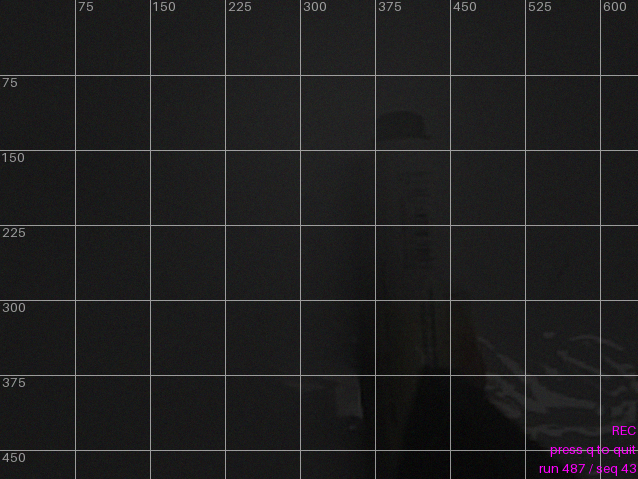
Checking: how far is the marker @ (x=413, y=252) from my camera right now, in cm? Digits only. 29.6
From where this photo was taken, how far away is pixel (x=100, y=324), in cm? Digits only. 30.8
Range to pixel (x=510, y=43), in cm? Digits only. 32.4
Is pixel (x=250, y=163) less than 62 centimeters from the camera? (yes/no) yes
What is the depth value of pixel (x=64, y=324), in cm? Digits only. 30.7
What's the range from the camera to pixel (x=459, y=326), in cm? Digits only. 30.5
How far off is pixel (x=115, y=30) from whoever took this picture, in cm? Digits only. 31.0
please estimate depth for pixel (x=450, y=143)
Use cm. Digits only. 32.1
